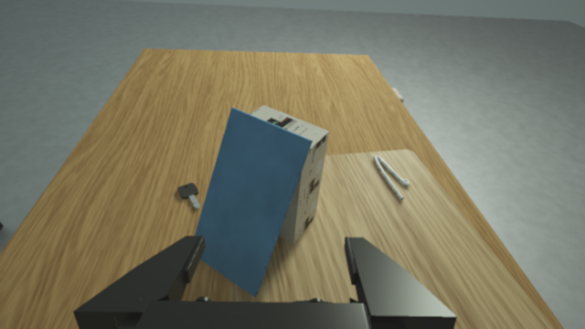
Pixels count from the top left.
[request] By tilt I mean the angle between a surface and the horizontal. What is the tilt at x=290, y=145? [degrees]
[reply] Approximately 61 deg
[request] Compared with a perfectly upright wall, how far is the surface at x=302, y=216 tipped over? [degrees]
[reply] Approximately 0 deg
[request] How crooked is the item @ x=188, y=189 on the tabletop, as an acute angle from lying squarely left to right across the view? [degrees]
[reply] Approximately 57 deg
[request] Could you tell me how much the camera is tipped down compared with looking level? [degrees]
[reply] Approximately 39 deg
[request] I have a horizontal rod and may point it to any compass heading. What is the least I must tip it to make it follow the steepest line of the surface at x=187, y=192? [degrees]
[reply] Approximately 1 deg
